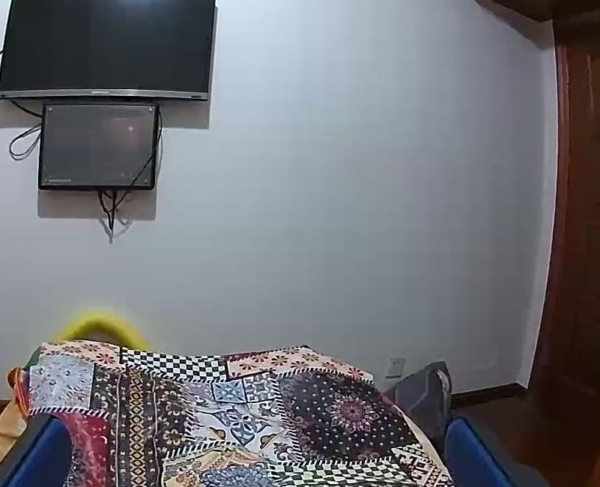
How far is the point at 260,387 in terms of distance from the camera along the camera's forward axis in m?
0.944

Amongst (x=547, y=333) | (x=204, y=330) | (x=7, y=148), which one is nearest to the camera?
(x=7, y=148)

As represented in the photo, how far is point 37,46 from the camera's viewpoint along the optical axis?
1.247m

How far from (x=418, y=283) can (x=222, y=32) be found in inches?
50.00

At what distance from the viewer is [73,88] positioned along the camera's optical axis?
51.48 inches

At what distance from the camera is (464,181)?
6.367ft

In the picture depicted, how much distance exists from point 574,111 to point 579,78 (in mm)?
173

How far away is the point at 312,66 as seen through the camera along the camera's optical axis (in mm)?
1655

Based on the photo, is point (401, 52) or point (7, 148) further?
point (401, 52)

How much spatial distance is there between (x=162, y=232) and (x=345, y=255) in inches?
27.57

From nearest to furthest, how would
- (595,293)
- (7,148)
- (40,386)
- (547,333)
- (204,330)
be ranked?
(40,386), (7,148), (204,330), (595,293), (547,333)

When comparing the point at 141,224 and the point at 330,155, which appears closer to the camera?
the point at 141,224

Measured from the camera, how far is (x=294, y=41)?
162.1 centimetres

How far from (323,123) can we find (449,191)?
63.8 cm

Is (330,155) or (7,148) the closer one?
(7,148)

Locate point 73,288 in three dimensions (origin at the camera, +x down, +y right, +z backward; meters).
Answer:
(0.143, -0.780, -1.447)

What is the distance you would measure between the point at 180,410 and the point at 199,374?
7.75 inches

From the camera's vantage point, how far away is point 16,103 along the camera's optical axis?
130.7 cm

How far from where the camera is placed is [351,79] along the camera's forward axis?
67.48 inches

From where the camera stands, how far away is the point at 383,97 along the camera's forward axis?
1.765m

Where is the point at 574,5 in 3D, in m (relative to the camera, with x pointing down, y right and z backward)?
(-1.173, 1.337, -1.717)

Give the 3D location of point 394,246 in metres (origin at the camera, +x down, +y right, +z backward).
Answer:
(0.007, 0.385, -1.853)

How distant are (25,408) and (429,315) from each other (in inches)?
65.57
